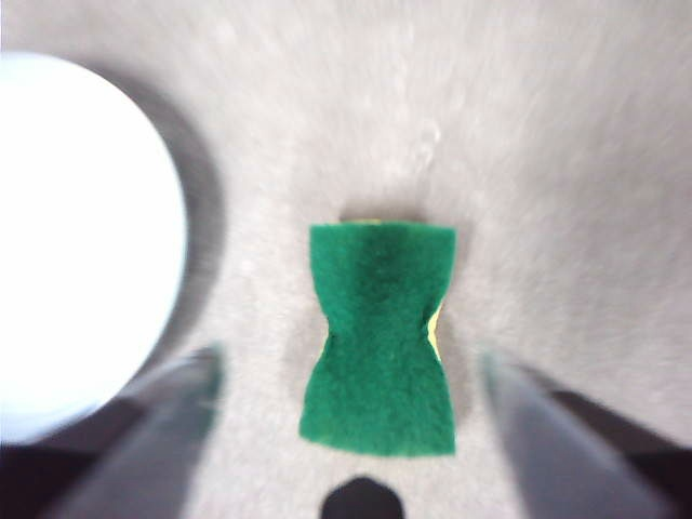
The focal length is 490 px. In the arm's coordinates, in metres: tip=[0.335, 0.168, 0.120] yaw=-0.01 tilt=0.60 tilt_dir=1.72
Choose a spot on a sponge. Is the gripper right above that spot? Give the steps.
Sponge: at (378, 394)
Where the gripper would land: (371, 358)
Gap right in the image ≈ 0.003 m
Gap up in the image ≈ -0.015 m
Image right, in the arm's axes = (cos(yaw), sin(yaw)) = (cos(-0.01), sin(-0.01)) = (1.000, -0.010)
Image up, in the arm's axes = (-sin(yaw), cos(yaw)) = (0.010, 1.000)
Move = gap right × image right + gap up × image up = 0.003 × (1.000, -0.010) + (-0.015) × (0.010, 1.000) = (0.003, -0.015) m
New position = tip + move = (0.335, 0.168) + (0.003, -0.015) = (0.338, 0.153) m
Distance to move = √(0.003² + (-0.015)²) = 0.015 m
Lined up (within 0.02 m)? 0.015 < 0.02, so yes
